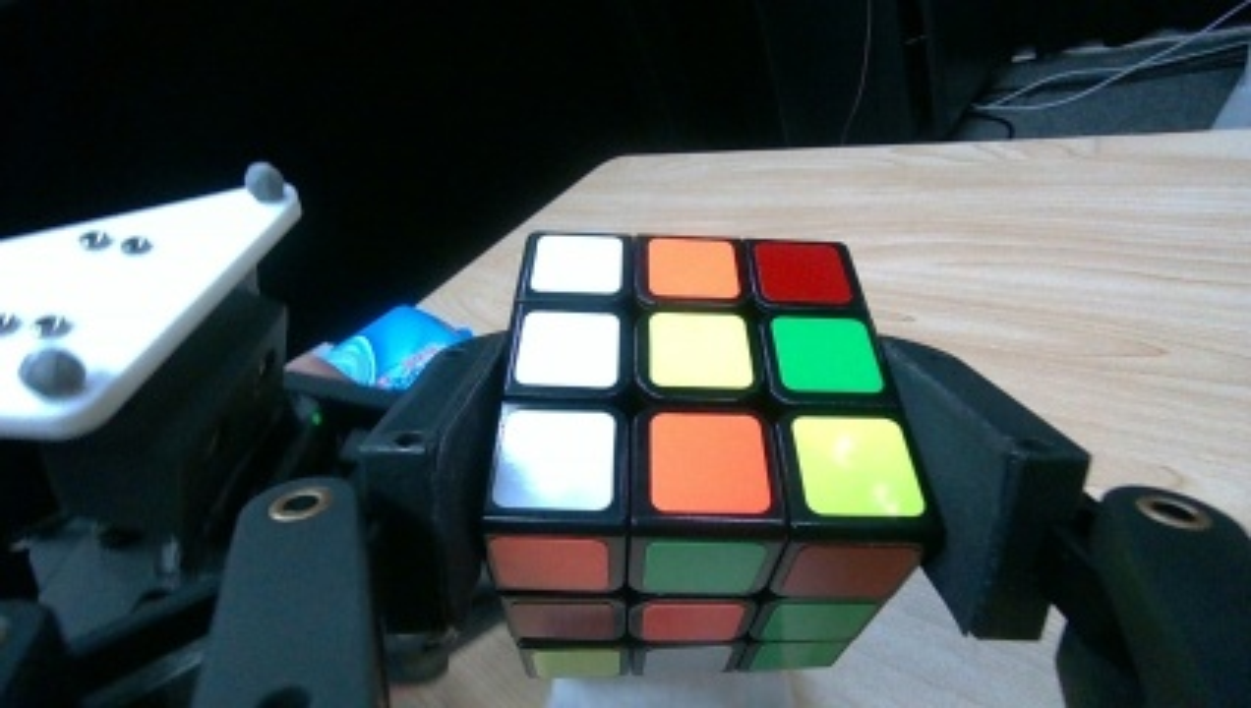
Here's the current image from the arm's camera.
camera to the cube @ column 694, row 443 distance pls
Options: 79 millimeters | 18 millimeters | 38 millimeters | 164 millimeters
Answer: 79 millimeters
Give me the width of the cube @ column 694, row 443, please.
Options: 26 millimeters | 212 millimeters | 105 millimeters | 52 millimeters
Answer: 52 millimeters
